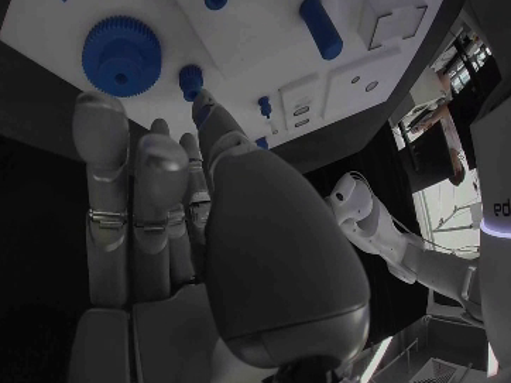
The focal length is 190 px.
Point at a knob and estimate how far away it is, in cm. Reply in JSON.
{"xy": [122, 58], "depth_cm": 10.5}
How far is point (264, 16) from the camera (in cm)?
11.5
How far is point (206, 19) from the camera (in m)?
0.108
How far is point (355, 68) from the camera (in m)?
0.192
